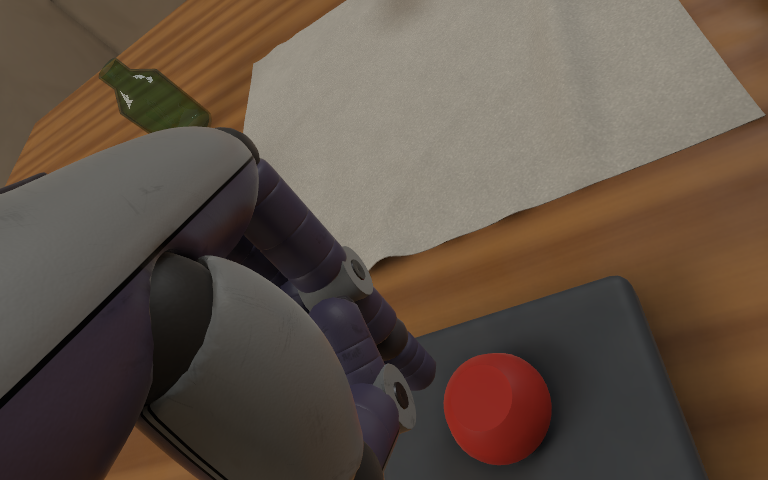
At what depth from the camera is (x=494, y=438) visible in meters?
0.225

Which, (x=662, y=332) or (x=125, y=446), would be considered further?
(x=125, y=446)

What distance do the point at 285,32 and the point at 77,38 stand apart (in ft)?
10.811

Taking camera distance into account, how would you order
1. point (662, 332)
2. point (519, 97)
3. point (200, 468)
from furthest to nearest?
point (519, 97) > point (662, 332) > point (200, 468)

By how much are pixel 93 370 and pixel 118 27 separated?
395.6 cm

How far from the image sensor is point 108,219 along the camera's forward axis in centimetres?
7.5

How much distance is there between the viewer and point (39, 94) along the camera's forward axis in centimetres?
288.2

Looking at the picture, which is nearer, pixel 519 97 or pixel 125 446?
pixel 519 97

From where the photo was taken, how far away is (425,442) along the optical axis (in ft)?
0.879

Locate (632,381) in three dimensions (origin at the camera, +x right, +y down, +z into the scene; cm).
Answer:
(11.0, 6.3, 22.7)

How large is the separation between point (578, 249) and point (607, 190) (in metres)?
0.042

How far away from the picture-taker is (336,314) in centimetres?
13.9

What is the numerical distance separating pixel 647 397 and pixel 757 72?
0.688ft

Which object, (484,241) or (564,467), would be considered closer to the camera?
(564,467)

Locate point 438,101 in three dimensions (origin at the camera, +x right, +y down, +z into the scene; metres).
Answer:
(0.047, -0.120, 0.445)

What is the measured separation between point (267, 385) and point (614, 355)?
0.660ft

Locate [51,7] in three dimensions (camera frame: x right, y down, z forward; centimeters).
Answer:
(-205.0, -143.4, 316.8)

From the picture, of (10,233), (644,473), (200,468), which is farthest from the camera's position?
(644,473)

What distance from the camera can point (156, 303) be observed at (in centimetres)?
7.5

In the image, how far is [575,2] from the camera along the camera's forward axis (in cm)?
40.5

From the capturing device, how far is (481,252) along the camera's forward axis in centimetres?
34.7

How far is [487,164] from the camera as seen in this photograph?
380 mm

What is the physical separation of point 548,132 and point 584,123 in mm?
25
